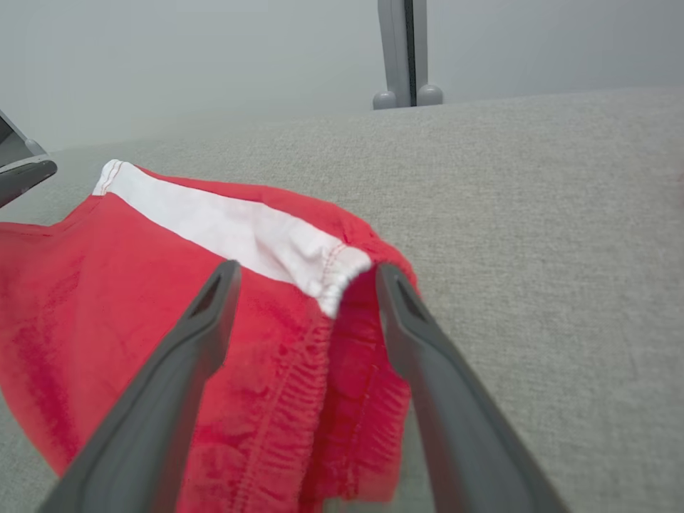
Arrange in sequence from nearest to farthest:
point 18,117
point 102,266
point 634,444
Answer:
point 634,444, point 102,266, point 18,117

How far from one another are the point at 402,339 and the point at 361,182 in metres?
0.168

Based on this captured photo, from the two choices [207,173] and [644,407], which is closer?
[644,407]

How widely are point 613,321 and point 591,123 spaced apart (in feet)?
0.526

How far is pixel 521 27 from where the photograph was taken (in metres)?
0.471

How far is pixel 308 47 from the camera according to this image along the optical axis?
1.786 feet

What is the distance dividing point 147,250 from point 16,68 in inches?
34.72

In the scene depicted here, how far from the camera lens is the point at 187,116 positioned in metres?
0.701

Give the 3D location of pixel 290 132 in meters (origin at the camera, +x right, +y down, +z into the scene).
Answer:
(-0.049, -0.116, 0.319)

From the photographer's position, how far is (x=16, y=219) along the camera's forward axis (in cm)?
30.5

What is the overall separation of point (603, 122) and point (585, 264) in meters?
0.135

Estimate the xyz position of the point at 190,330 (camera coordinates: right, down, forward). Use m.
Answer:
(-0.034, 0.017, 0.076)

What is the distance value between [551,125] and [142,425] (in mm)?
289

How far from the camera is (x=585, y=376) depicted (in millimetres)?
137

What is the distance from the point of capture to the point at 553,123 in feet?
0.824

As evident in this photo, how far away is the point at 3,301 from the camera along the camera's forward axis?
0.215 meters

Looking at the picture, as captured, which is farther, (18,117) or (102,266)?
(18,117)

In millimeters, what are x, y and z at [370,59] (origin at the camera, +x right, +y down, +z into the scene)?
(43, -308, 543)

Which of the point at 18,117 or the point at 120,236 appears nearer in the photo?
the point at 120,236

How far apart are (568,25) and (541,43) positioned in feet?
0.111

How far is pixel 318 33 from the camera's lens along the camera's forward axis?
0.526 m

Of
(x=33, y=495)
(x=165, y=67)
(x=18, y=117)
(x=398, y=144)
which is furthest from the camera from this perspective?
(x=18, y=117)

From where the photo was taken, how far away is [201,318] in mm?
80
